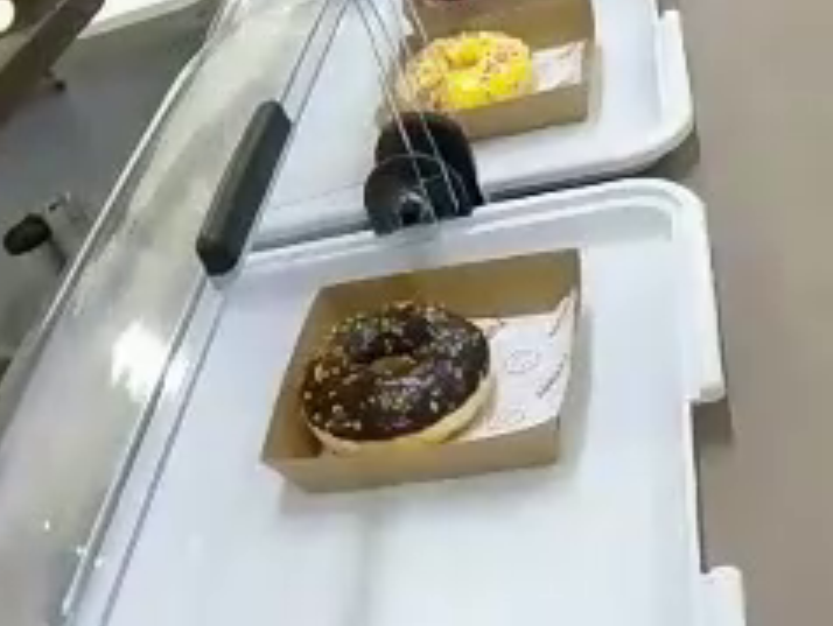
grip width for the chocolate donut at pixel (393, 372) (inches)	3.6
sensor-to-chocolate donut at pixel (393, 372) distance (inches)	23.1
